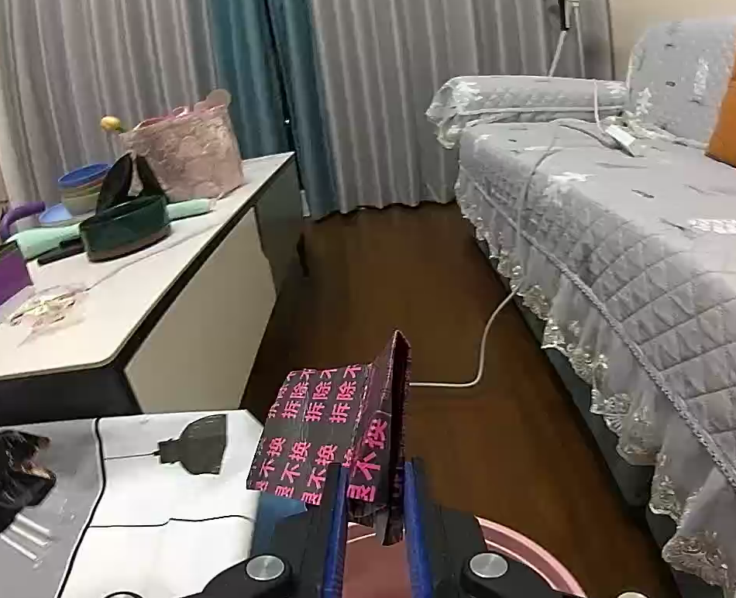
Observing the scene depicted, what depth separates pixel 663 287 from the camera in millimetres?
430

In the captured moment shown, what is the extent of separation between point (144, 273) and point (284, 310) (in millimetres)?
803

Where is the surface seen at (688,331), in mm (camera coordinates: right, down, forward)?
(309, 21, 385)

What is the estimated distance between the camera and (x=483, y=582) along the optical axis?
68 millimetres

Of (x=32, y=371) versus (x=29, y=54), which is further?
(x=29, y=54)

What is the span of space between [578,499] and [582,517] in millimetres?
36

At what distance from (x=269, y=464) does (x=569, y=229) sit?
2.135 feet

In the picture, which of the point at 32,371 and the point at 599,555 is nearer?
the point at 32,371

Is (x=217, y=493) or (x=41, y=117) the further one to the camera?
(x=41, y=117)

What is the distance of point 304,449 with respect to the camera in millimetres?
133

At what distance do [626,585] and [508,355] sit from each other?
0.582 meters

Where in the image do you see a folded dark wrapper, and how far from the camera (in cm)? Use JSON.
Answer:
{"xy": [331, 442], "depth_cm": 13.0}

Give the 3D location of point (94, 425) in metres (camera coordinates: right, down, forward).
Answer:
(-0.235, 0.101, 0.349)

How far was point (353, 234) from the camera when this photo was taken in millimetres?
1895

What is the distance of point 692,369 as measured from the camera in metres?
0.376

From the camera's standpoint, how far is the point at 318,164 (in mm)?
2079

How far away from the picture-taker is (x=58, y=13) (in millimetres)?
1663

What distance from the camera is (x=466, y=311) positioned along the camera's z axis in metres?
1.202
